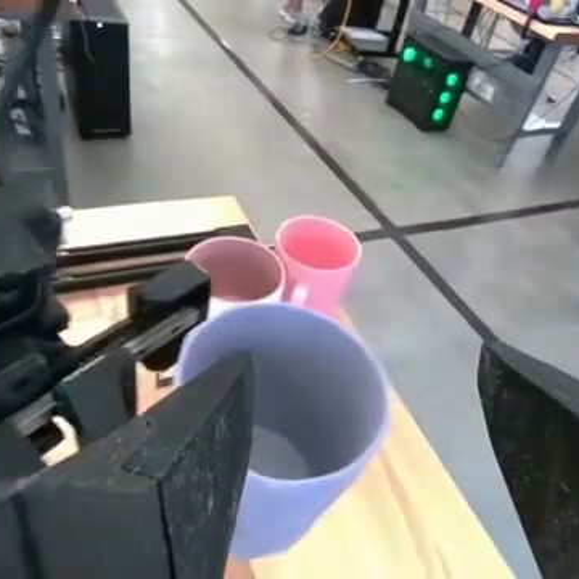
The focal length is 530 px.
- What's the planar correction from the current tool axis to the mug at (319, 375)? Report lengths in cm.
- The gripper should go 0.7 cm left and 6.9 cm down.
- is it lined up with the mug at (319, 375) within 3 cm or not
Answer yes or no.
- No.
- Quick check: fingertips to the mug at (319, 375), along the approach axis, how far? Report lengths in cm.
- The mug at (319, 375): 12.2 cm.
